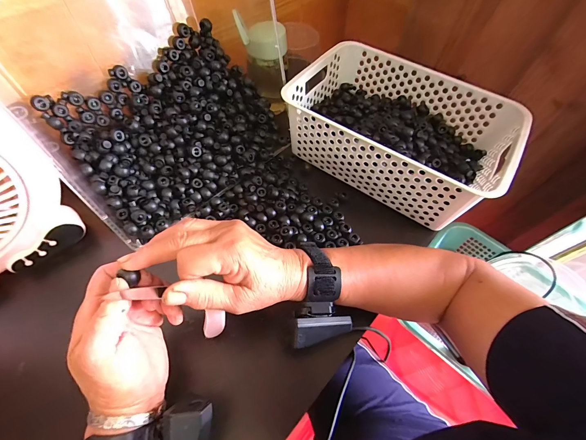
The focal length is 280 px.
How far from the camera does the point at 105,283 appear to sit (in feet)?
0.76

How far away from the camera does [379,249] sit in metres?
0.32

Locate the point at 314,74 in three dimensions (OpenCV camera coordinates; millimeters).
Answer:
(34, -230, 440)

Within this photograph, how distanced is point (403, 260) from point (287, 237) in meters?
0.15

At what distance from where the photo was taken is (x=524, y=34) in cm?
44.7

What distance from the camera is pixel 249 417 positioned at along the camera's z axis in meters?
0.32

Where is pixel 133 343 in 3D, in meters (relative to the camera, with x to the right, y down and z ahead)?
(-0.128, 0.099, 0.223)

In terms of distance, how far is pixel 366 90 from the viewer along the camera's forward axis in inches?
20.36

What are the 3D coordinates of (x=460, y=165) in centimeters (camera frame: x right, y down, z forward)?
(25.8, -8.5, 42.9)

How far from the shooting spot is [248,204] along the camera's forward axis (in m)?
0.41

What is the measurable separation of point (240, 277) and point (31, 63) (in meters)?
0.38

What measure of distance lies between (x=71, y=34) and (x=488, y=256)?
2.786ft

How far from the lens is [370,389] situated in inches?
16.59

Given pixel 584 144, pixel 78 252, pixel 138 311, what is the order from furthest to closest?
pixel 584 144
pixel 78 252
pixel 138 311

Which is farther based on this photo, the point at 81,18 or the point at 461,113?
the point at 461,113

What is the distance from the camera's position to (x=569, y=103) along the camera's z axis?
0.49 m

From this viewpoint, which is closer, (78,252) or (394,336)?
(78,252)

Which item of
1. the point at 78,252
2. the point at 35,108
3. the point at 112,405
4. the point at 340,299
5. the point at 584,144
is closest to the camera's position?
the point at 112,405

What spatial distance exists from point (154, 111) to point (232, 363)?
358 millimetres

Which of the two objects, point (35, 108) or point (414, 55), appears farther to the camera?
point (414, 55)

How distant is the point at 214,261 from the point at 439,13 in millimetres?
555

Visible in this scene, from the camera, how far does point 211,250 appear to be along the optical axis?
221 mm

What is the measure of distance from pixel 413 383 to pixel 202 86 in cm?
66.5
